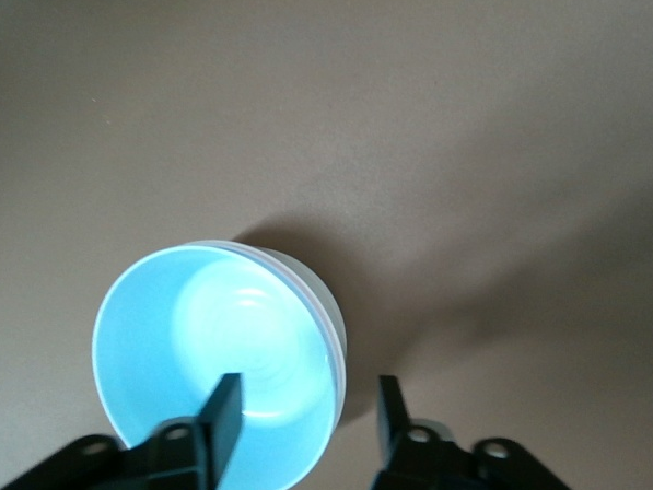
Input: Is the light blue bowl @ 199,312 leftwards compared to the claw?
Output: Yes
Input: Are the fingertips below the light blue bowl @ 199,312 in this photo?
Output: Yes.
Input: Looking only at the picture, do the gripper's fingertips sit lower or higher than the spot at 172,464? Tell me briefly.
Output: In the picture, the gripper's fingertips appear higher than the spot at 172,464.
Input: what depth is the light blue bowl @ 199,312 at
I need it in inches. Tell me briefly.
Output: Estimated at 9.1 inches.
